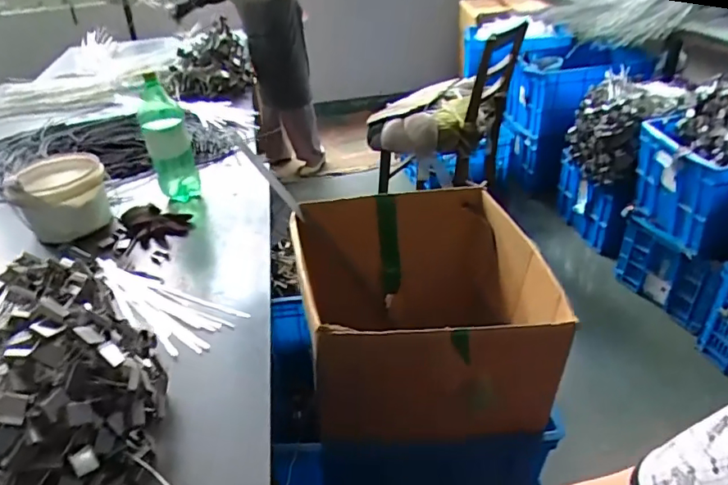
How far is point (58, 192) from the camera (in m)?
1.192
